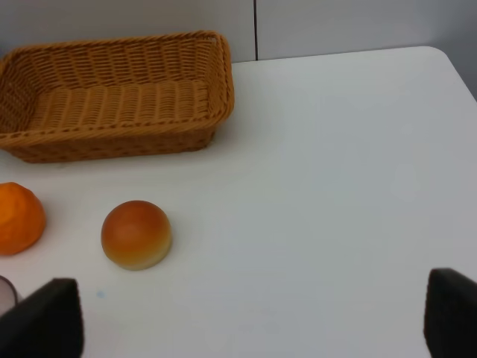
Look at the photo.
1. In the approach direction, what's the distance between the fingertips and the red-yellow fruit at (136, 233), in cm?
25.8 cm
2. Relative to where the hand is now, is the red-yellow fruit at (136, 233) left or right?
Left
